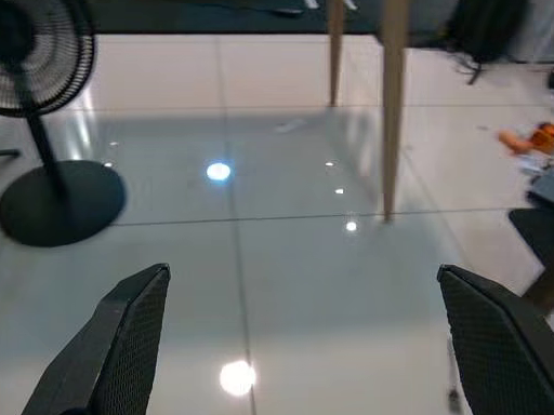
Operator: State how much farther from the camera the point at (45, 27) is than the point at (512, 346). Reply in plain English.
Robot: Roughly 72.6 cm farther from the camera.
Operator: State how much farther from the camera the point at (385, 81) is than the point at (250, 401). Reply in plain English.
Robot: Roughly 16.3 cm farther from the camera.
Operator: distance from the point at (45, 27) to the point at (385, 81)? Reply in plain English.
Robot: About 67.1 cm.
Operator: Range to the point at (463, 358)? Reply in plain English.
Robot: 10.1 cm or so.
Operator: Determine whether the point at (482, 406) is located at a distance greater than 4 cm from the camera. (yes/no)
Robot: yes
